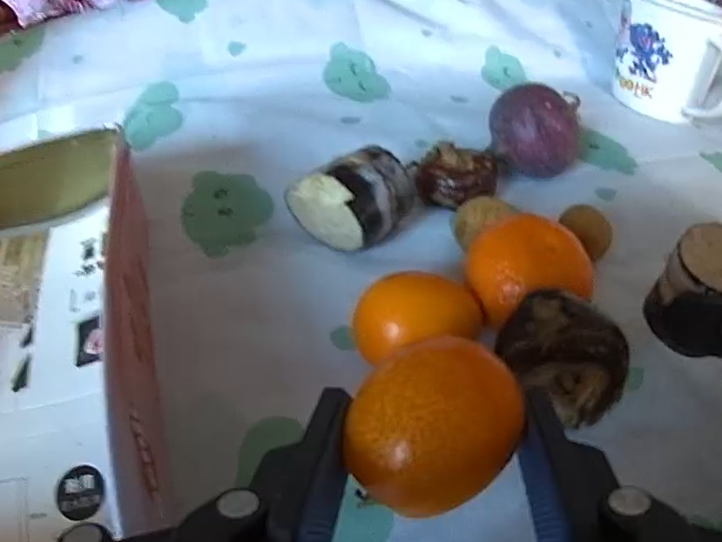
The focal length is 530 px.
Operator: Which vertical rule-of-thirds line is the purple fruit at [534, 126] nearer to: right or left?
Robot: right
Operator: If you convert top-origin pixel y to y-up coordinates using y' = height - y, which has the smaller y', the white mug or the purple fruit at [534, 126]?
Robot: the purple fruit
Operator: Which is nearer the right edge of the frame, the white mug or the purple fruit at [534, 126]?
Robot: the white mug
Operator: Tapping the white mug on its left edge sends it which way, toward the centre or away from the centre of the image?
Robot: away from the centre
